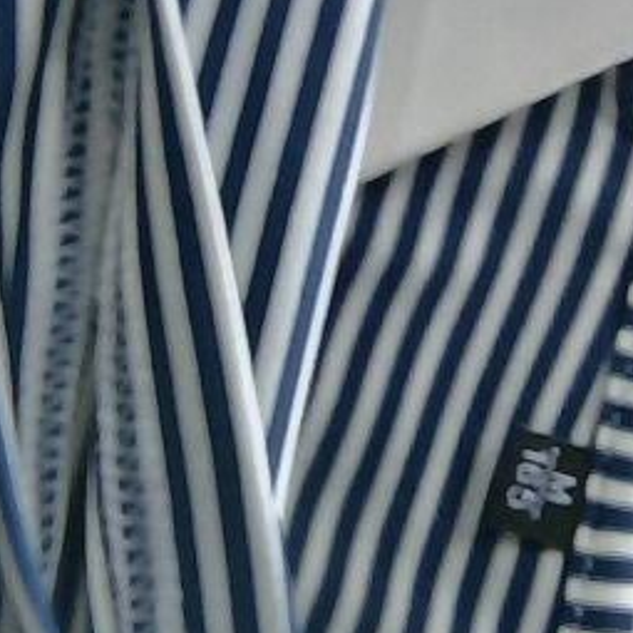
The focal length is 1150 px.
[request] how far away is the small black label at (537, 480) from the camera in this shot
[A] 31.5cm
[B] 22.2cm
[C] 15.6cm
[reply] C
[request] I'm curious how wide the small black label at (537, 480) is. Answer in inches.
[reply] 0.5in.
